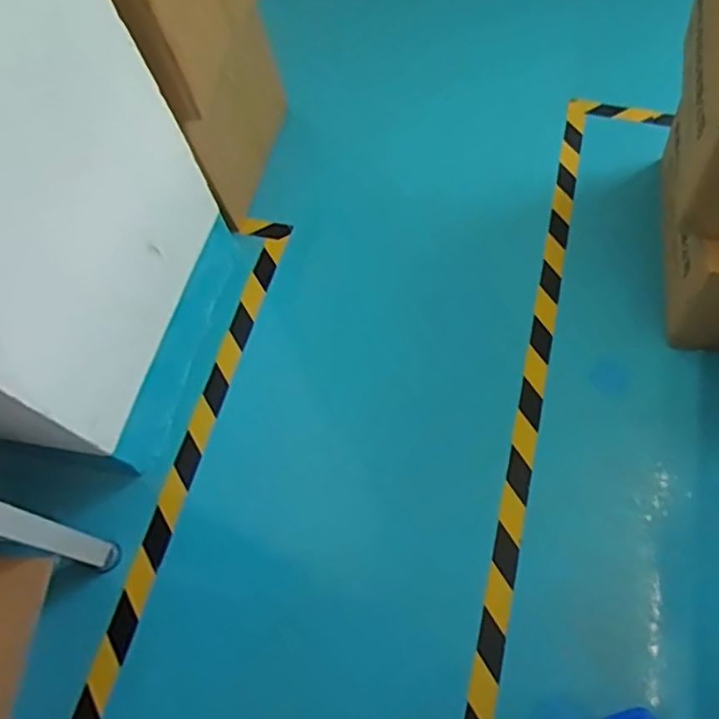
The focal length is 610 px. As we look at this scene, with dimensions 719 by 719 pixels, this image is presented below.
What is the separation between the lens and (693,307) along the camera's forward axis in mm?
1000

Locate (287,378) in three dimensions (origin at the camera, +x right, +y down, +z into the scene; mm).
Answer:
(-129, 44, 1278)

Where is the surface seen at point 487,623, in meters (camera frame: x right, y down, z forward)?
(0.217, 0.443, 0.963)

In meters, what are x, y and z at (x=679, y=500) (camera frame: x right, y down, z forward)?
(0.596, 0.264, 1.017)

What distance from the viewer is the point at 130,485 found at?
1.174 m

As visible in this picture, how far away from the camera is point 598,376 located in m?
1.156

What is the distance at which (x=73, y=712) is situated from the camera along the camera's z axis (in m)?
1.029

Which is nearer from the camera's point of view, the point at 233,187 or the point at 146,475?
the point at 146,475

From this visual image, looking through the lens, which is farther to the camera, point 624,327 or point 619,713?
point 624,327

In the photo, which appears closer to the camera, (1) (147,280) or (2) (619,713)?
(2) (619,713)

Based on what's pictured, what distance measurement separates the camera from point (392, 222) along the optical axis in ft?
5.593

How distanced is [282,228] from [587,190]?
0.711m

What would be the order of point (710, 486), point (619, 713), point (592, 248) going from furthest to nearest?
point (592, 248), point (710, 486), point (619, 713)

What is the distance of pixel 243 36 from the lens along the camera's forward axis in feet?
4.232

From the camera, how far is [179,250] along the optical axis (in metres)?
1.197

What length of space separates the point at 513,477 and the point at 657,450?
29.2 cm

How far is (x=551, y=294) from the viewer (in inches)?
49.50

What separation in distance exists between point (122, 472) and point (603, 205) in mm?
1134

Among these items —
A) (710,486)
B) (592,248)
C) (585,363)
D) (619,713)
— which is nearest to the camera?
(619,713)

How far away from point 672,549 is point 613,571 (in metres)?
0.116

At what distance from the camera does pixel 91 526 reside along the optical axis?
1.136 m

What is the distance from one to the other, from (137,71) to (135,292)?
1.111 feet

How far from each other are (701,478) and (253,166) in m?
1.163
